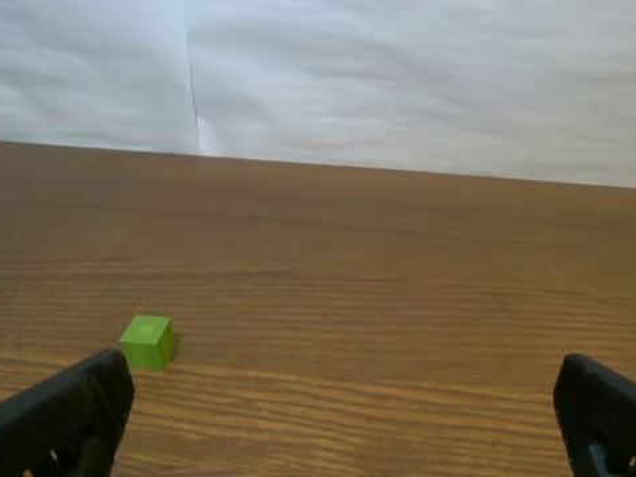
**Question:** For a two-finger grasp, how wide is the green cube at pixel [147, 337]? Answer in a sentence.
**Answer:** The breadth of the green cube at pixel [147, 337] is about 34 millimeters.

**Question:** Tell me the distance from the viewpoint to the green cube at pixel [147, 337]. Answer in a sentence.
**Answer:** The depth at the green cube at pixel [147, 337] is 305 millimeters.

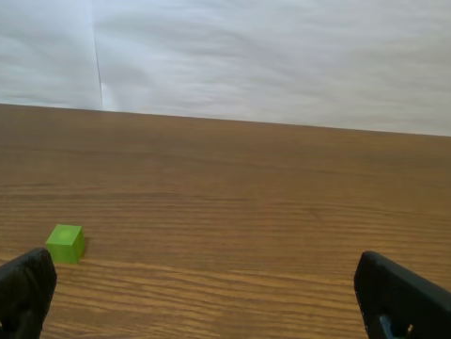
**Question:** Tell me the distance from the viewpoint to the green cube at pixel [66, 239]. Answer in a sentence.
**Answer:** The depth at the green cube at pixel [66, 239] is 305 millimeters.

